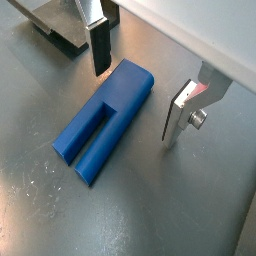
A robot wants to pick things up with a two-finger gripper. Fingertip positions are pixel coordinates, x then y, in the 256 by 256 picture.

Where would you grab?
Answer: [[87, 99], [137, 137]]

